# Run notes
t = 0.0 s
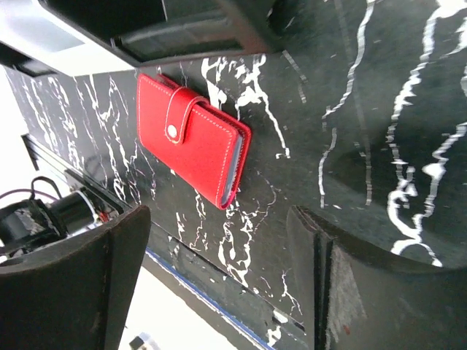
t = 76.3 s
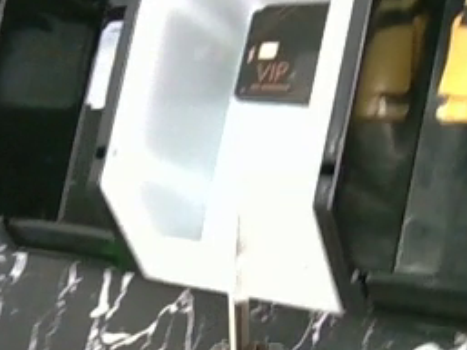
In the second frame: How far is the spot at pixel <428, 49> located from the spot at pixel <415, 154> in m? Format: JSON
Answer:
{"value_m": 0.051}
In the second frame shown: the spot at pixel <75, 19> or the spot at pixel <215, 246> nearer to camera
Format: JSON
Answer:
{"value": "spot at pixel <215, 246>"}
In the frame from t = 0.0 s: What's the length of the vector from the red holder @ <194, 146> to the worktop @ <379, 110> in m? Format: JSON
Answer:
{"value_m": 0.126}
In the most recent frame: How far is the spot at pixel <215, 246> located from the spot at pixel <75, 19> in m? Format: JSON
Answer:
{"value_m": 0.208}
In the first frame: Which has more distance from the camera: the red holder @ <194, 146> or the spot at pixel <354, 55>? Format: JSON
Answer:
{"value": "red holder @ <194, 146>"}
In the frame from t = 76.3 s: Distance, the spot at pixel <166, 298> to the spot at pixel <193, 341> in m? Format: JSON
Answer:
{"value_m": 0.034}
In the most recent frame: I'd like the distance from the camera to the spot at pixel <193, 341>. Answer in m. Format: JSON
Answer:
{"value_m": 0.404}
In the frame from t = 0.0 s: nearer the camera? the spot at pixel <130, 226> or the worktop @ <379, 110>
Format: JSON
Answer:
{"value": "spot at pixel <130, 226>"}
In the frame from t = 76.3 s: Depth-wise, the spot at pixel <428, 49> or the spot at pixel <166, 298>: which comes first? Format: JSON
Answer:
{"value": "spot at pixel <428, 49>"}
